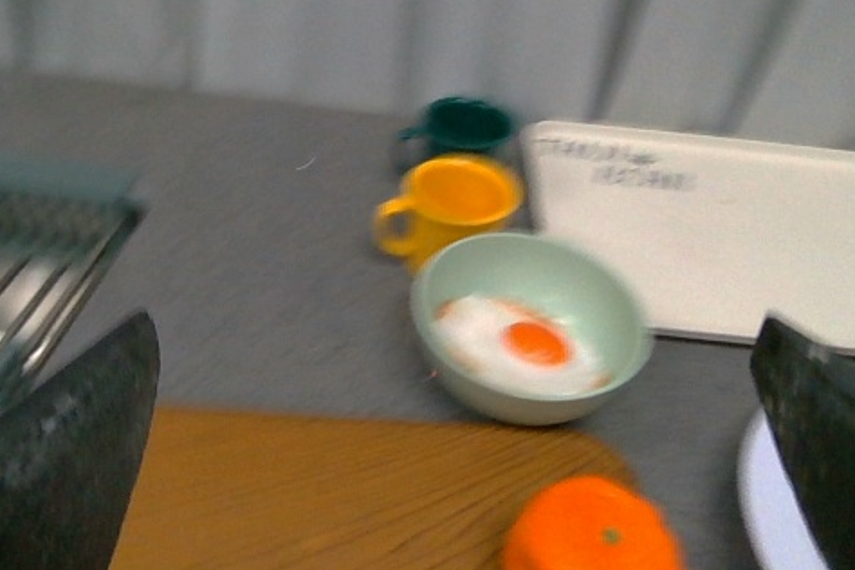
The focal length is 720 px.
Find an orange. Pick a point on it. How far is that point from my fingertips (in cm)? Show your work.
Where the fingertips would meet: at (442, 337), depth: about 10.2 cm
Orange: at (590, 543), depth: about 29.1 cm
Ahead = object depth - fingertip depth = 29.1 - 10.2 = 18.9 cm
Right of the fingertips: about 7.7 cm
Down from the fingertips: about 12.4 cm
Straight-line distance = sqrt(ahead^2 + right^2 + down^2) = sqrt(18.9^2 + 7.7^2 + 12.4^2) = 23.9 cm
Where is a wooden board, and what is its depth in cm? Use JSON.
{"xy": [258, 509], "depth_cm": 35.1}
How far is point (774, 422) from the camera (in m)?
0.094
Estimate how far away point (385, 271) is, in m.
0.519
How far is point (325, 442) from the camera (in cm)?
38.6
